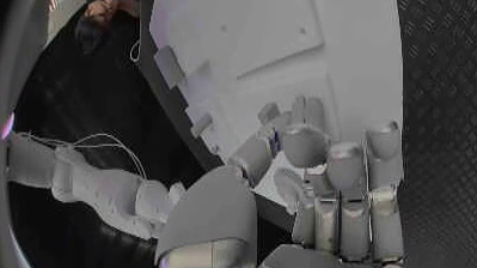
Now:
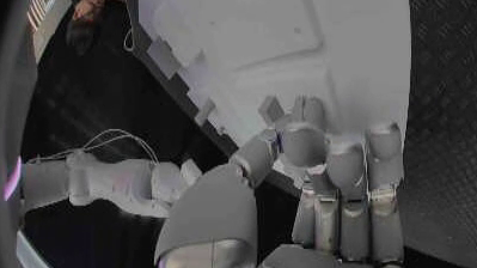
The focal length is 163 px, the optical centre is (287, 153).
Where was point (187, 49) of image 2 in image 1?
[193, 55]
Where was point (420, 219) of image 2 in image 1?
[418, 238]
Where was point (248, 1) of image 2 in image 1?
[259, 5]
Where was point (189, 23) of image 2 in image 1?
[199, 29]
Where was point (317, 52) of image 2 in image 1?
[318, 54]
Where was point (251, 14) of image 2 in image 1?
[261, 17]
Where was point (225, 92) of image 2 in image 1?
[223, 106]
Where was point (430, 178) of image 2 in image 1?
[428, 184]
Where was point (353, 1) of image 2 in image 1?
[351, 5]
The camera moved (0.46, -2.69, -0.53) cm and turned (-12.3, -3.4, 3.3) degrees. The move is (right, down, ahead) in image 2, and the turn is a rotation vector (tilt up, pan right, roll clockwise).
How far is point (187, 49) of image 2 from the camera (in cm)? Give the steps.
Same point in image 1: (193, 55)
Lens distortion: too large to triangulate
Estimated depth ~ 15.7 cm
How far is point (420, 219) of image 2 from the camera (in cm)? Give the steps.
Same point in image 1: (418, 238)
Lens distortion: too large to triangulate
Estimated depth ~ 16.6 cm
